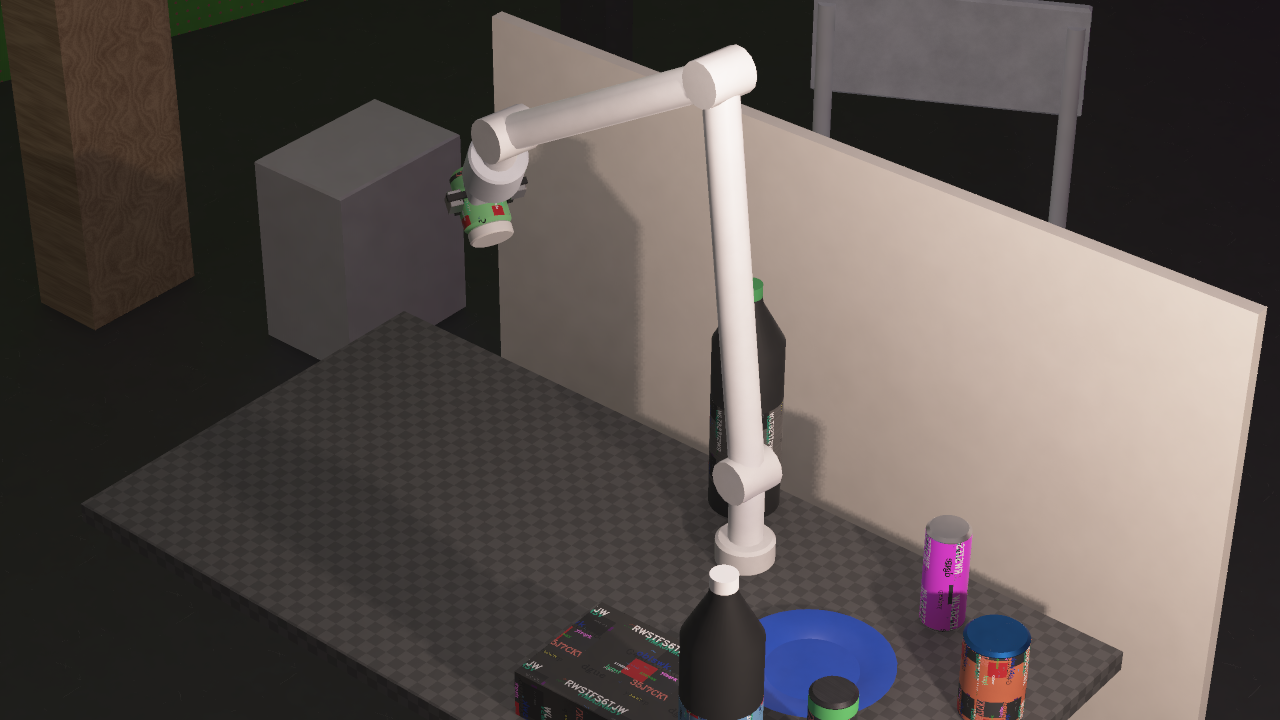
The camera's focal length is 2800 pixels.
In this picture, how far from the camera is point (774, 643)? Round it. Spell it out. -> ten feet
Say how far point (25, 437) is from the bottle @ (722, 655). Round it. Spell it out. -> seven feet
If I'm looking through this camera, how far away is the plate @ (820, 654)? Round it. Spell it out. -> ten feet
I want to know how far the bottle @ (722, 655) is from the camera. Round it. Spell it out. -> nine feet
